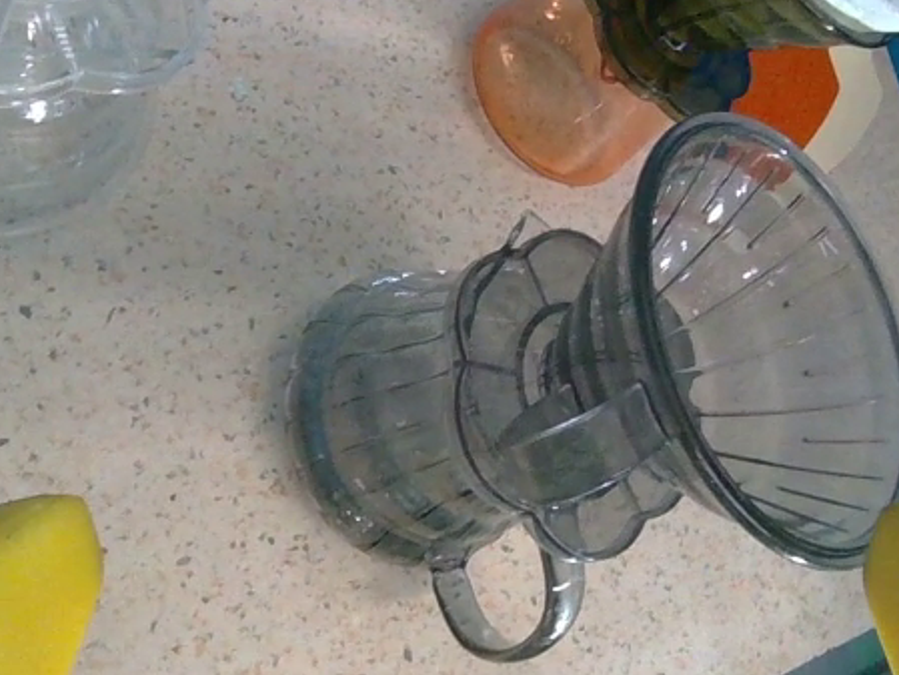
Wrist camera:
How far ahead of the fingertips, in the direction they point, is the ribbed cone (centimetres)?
12.5 cm.
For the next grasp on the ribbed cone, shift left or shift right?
Right.
